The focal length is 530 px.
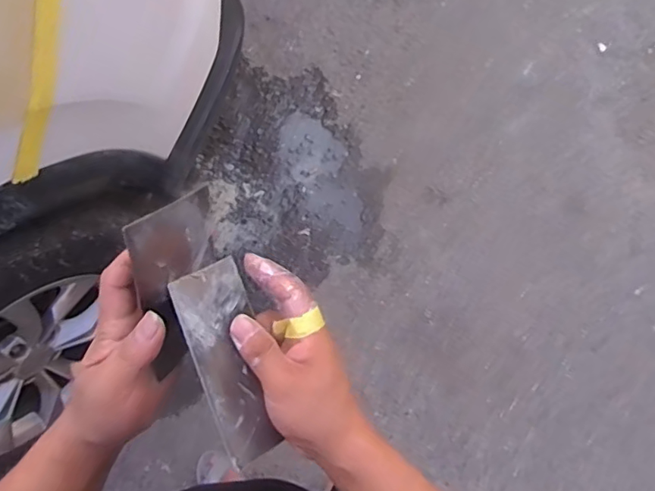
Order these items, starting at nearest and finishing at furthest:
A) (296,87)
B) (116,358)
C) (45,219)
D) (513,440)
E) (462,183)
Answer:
(116,358)
(45,219)
(513,440)
(462,183)
(296,87)

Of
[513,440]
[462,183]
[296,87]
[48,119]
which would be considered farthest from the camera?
[296,87]

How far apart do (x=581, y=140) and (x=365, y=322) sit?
83.3 cm

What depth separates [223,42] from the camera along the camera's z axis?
3.689 ft

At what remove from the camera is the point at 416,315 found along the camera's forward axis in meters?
1.433

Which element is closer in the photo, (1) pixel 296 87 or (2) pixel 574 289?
(2) pixel 574 289

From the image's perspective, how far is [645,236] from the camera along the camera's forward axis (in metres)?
1.474

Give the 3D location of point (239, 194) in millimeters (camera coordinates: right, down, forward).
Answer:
(-262, -152, 1580)

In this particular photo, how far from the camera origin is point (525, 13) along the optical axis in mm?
1715

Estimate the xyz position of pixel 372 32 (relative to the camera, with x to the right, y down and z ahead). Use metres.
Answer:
(0.149, -0.701, 1.757)

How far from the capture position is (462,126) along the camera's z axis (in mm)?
1574

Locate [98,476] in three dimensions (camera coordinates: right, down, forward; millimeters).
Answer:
(-154, 155, 358)

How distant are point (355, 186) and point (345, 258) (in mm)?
228

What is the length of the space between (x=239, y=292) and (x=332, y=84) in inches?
55.49

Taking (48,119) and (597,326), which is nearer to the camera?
(48,119)

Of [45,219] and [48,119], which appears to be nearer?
[48,119]

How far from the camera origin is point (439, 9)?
1761 mm

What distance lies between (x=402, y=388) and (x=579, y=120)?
3.111ft

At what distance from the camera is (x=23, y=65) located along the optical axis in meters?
0.670

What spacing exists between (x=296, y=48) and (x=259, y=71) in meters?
0.143

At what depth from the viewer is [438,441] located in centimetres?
134.6

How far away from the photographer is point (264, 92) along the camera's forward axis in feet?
5.579

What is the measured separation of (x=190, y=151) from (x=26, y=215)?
1.355ft
